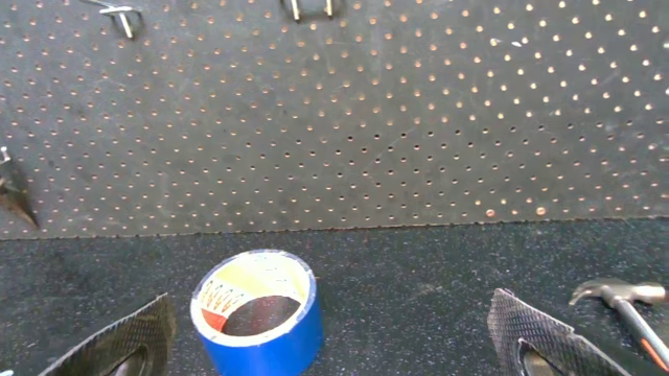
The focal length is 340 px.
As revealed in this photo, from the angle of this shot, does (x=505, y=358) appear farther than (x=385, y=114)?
No

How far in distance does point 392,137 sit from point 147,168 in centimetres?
26.1

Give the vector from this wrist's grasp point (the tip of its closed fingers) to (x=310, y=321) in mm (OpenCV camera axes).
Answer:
(-15, 58, 134)

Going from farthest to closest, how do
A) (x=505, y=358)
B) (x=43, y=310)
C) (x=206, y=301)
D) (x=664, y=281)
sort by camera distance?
(x=43, y=310) > (x=664, y=281) > (x=206, y=301) > (x=505, y=358)

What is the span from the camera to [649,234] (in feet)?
1.06

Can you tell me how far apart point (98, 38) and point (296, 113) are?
0.19 metres

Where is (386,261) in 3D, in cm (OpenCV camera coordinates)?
(5.1, 6.7, 32.9)

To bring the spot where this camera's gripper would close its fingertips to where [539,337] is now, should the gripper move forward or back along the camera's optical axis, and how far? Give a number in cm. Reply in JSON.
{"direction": "back", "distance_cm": 2.3}

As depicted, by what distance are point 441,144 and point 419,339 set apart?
0.18m

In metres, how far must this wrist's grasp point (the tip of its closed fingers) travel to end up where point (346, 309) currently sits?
0.20

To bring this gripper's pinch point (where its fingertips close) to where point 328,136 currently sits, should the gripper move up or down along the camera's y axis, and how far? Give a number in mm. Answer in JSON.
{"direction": "up", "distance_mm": 84}

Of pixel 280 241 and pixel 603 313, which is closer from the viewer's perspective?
pixel 603 313

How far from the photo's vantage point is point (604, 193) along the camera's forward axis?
336mm

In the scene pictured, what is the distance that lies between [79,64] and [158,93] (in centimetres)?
7.8

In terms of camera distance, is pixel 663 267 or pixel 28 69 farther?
pixel 28 69

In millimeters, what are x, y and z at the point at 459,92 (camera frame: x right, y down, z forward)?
(114, -89, 306)

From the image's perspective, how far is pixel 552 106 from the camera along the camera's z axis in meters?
0.30

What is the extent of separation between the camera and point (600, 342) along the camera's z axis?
0.07 metres

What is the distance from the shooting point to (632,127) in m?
0.31

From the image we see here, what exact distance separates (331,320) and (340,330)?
0.039 ft

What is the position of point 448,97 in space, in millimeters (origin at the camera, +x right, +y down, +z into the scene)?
(105, -85, 308)

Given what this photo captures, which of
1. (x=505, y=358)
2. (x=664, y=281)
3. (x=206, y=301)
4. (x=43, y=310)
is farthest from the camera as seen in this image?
(x=43, y=310)

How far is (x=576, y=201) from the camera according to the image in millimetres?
342

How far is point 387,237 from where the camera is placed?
0.36 metres

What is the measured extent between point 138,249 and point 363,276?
0.846 ft

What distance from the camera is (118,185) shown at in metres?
0.38

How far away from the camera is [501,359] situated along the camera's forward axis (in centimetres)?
9.3
